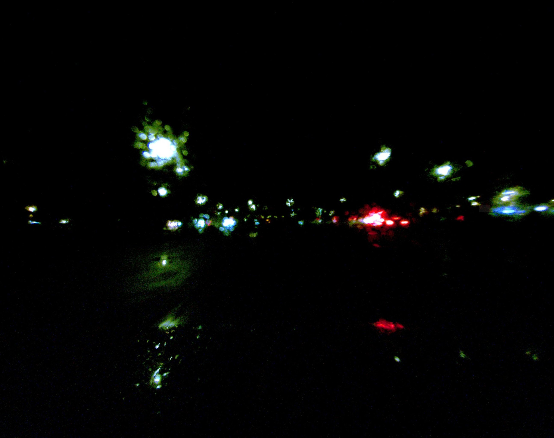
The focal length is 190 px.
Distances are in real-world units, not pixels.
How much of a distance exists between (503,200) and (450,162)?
234 ft

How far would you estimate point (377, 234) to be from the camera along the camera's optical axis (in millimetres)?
9627

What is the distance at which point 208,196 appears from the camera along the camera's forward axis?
1963 cm

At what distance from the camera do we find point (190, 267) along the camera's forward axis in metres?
6.96

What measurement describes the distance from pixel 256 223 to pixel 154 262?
97.4 feet

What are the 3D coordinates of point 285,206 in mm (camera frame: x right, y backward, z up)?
(2271, -63067, 4705)

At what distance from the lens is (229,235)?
67.2 feet

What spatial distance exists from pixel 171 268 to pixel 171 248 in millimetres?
5228

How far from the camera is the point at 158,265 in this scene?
7183 mm

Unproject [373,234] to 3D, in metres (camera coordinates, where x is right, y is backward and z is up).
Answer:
(4.70, -9.63, -0.67)

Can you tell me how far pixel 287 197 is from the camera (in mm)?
61980

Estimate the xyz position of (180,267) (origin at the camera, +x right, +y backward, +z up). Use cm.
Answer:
(-341, -684, -164)

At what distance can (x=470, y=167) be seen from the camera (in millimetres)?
13556

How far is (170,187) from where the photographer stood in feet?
77.8

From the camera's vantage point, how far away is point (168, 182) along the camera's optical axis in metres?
28.6

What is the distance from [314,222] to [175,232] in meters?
22.8

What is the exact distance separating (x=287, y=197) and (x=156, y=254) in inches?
2121

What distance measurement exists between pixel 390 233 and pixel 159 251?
39.2 feet
